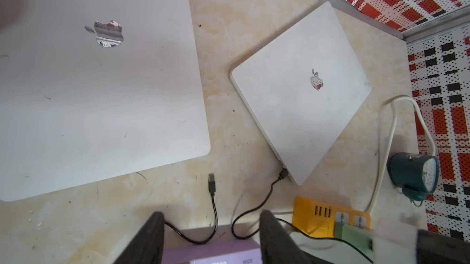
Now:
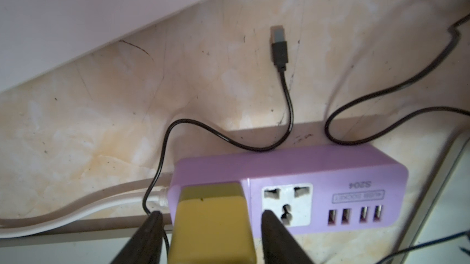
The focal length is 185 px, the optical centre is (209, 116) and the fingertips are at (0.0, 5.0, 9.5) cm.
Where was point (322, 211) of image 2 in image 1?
out of view
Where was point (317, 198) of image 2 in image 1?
out of view
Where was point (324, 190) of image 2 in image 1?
out of view
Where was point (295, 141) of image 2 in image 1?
[217, 236]
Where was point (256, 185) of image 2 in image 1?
out of view
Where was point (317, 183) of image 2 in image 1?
[228, 262]
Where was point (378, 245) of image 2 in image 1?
out of view
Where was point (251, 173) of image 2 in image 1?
[195, 257]
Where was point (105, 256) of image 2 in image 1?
out of view
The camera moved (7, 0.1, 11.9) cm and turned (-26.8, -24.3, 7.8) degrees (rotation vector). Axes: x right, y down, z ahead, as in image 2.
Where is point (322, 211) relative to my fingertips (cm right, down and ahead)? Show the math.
Match in image 1: out of view, so can't triangulate
Depth ~ 12.8 cm
Right of the camera ~ 7.8 cm
Down from the camera ~ 6.2 cm
From the fingertips = (right, down, depth) - fingertips = (7.8, 6.2, 12.8) - (0.0, 5.0, 9.5) = (7.8, 1.2, 3.3) cm
Between the fingers? no
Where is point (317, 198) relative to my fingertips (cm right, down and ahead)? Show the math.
Match in image 1: out of view, so can't triangulate
Depth ~ 12.5 cm
Right of the camera ~ 7.3 cm
Down from the camera ~ 5.2 cm
From the fingertips = (right, down, depth) - fingertips = (7.3, 5.2, 12.5) - (0.0, 5.0, 9.5) = (7.3, 0.2, 3.0) cm
Between the fingers? no
